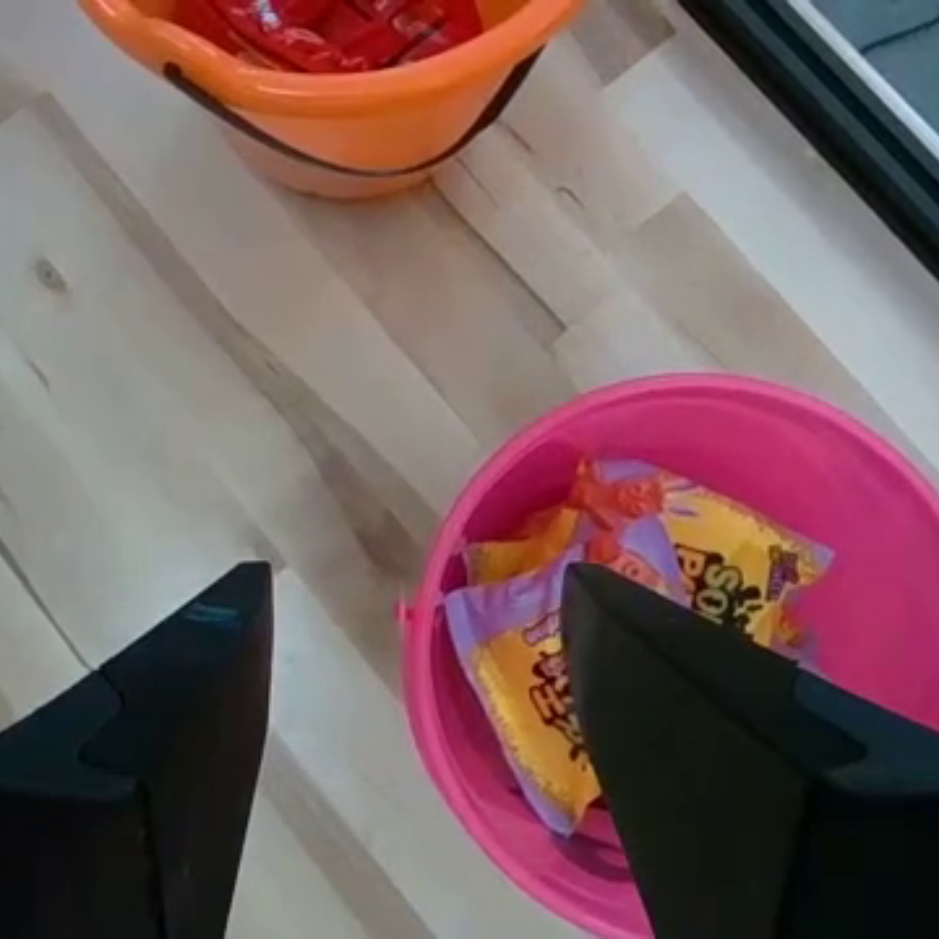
Operator: Would the pink bucket located at (898,611) remain out ahead of the end effector after it moves 19 cm forward?
Robot: No
Operator: how far do I still have to push forward to be even with the orange bucket located at (348,134)
Measure in centimetres.
Robot: 14.6
Operator: Sideways distance, fingertips to the orange bucket located at (348,134), in centimetres?
Robot: 1.4 left
